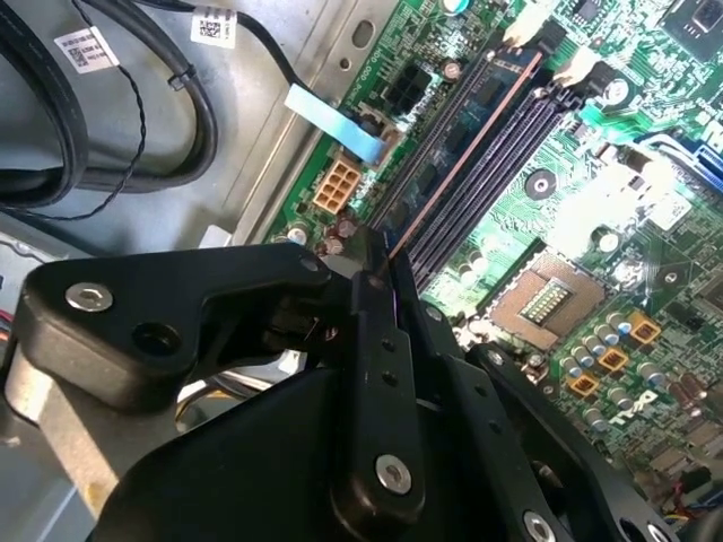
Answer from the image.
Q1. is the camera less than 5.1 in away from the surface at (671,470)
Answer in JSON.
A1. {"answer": false}

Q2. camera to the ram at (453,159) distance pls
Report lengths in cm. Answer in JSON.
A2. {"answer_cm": 16.0}

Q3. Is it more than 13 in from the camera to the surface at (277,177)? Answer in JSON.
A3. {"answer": false}

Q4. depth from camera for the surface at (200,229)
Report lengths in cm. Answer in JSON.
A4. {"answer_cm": 19.4}

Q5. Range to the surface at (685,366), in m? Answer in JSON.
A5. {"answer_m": 0.212}

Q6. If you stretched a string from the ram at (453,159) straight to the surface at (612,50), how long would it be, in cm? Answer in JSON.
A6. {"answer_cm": 6.3}

